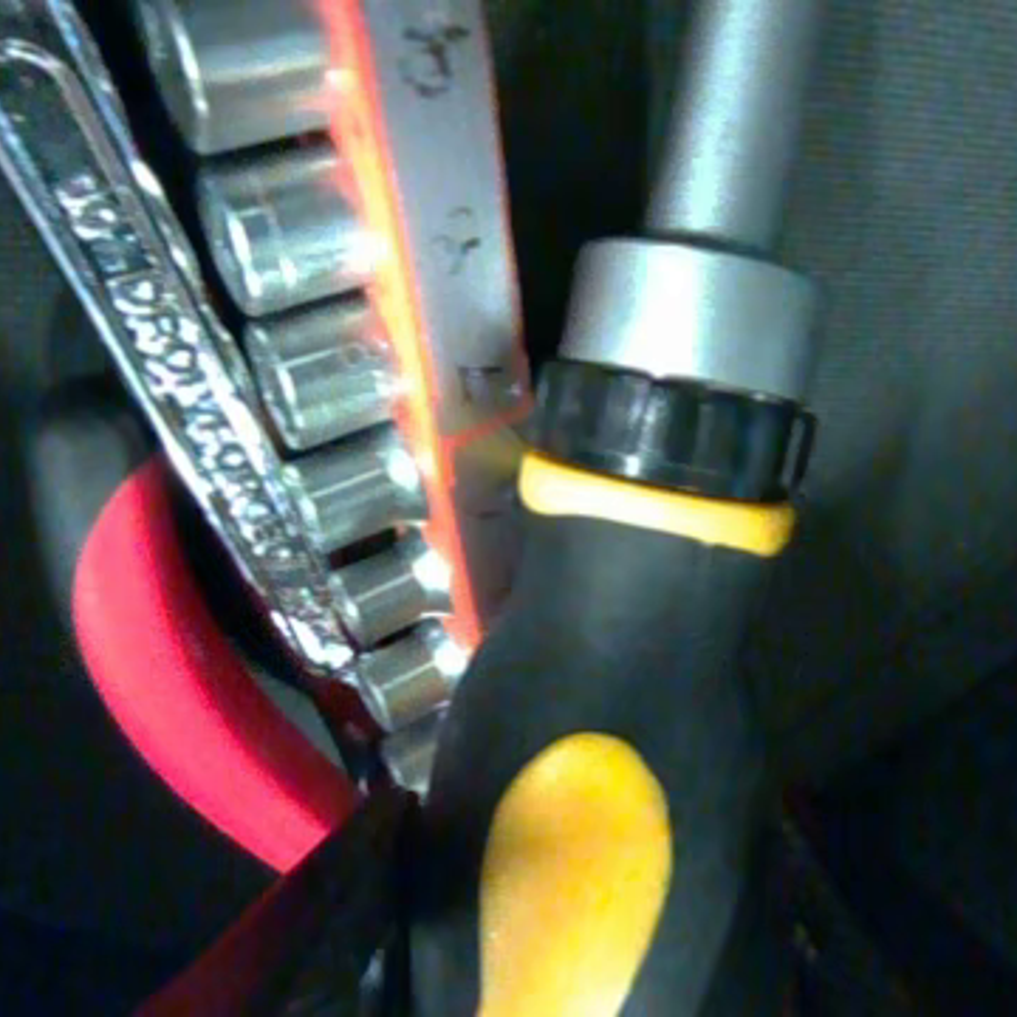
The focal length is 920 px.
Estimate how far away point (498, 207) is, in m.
0.075
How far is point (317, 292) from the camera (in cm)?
7.5
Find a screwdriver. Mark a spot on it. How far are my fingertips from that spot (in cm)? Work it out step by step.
Where the fingertips would meet: at (596, 835), depth ≈ 9.5 cm
Screwdriver: at (591, 815), depth ≈ 7.4 cm
Forward = object depth - fingertip depth = 7.4 - 9.5 = -2.1 cm
Right of the fingertips ≈ 0.0 cm
Down from the fingertips ≈ -0.9 cm
Straight-line distance = sqrt(forward^2 + right^2 + down^2) = sqrt((-2.1)^2 + 0.0^2 + (-0.9)^2) = 2.3 cm
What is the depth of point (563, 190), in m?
0.090
